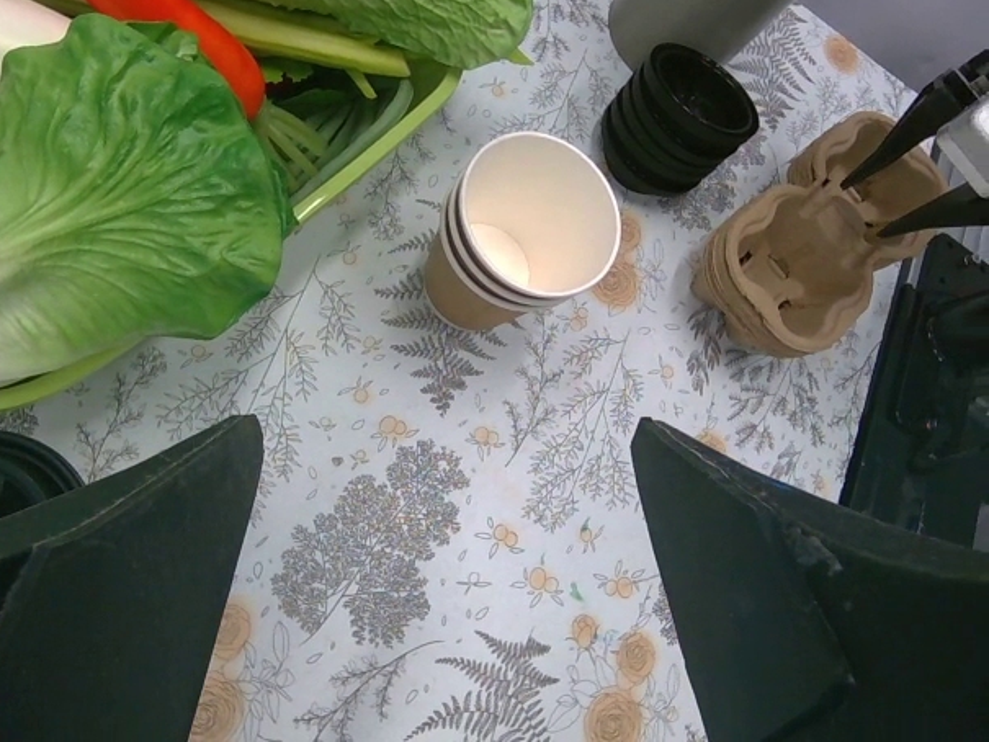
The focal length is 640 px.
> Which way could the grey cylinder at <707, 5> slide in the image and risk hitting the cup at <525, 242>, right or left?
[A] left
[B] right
A
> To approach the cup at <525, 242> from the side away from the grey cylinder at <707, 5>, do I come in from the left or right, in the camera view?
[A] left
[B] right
A
